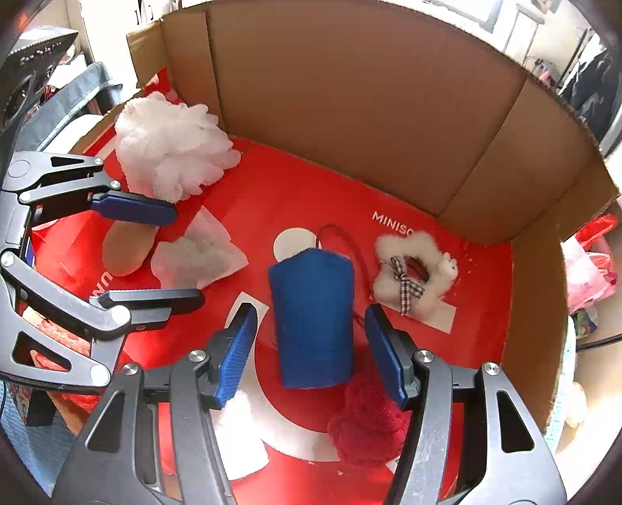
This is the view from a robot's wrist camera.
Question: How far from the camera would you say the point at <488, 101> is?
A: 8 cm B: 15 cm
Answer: A

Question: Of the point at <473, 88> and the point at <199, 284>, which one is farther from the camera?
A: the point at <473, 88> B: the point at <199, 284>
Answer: B

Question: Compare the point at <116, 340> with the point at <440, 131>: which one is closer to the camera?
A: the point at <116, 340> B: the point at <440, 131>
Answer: A

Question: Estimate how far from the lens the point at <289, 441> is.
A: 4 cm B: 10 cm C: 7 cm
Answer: B

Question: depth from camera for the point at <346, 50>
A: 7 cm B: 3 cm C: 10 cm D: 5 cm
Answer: C

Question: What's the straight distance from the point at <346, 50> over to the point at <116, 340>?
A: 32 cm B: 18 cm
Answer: B

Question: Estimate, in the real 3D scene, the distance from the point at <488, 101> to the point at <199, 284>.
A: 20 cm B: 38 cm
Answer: A

